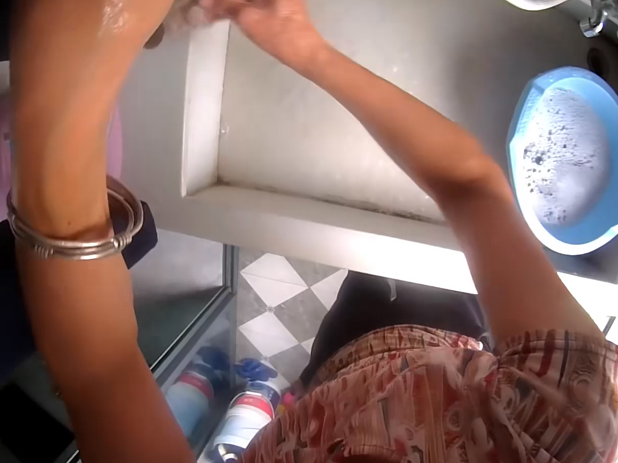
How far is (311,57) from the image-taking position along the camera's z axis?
23.7 cm

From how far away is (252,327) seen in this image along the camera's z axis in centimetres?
180.4

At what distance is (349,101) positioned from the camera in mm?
259

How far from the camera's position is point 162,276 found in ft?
6.30

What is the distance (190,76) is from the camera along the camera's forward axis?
0.38 meters

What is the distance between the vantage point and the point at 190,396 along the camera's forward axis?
1.68 meters

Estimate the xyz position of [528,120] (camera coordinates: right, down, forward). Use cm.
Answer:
(28.5, -14.0, 31.6)

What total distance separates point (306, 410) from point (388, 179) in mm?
387

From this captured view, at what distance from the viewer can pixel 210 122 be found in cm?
50.1

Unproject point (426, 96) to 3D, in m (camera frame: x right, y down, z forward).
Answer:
(0.193, -0.215, 0.452)

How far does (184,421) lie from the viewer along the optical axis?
1609 millimetres

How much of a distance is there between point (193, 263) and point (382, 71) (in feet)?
5.21

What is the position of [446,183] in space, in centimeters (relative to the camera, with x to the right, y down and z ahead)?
(11.3, -3.9, 24.2)

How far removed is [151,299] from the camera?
6.833ft

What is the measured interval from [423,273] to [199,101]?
1.337 feet
